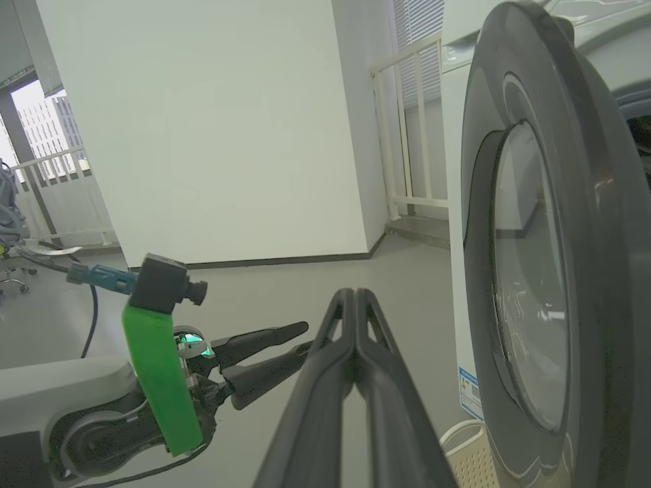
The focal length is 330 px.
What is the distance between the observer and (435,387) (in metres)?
0.751

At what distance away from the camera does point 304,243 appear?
1743 millimetres

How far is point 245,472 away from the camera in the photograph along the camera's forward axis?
0.661 metres

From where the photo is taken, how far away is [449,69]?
0.484 meters
